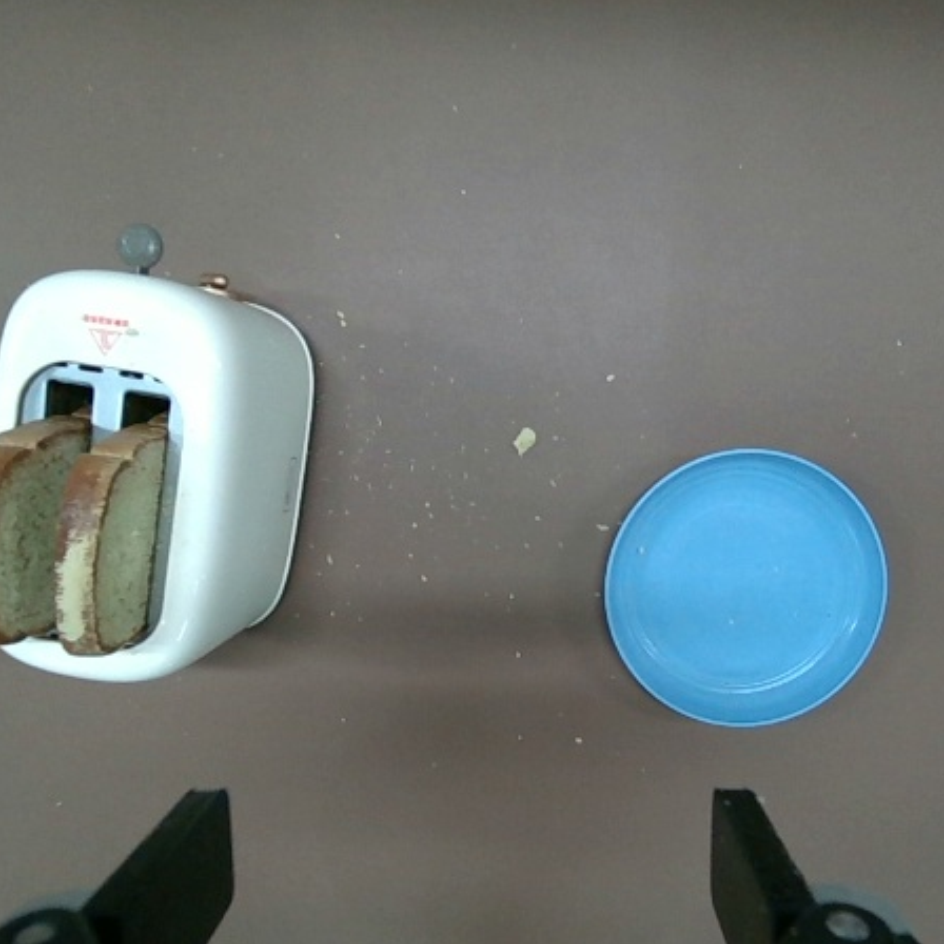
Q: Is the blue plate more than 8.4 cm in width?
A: Yes.
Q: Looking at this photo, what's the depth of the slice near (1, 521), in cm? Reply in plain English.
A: The slice near (1, 521) sits about 37.1 cm away.
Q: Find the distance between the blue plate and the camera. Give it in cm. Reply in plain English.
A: Close to 59.0 cm.
